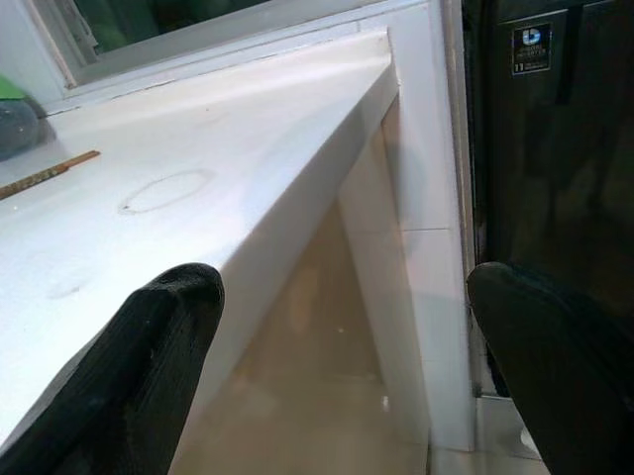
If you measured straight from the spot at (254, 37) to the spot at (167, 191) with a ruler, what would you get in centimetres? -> 34.6 centimeters
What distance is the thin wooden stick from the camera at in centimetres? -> 44.3 centimeters
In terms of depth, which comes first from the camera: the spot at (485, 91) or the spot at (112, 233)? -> the spot at (112, 233)
